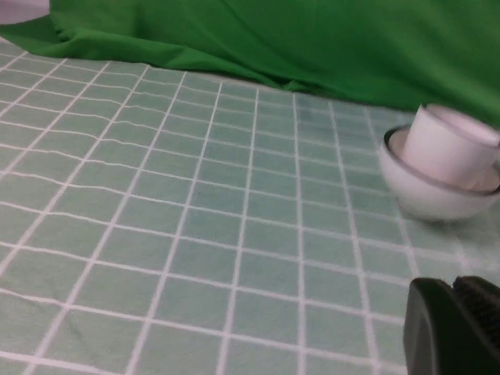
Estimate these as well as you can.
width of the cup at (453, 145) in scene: 7 centimetres
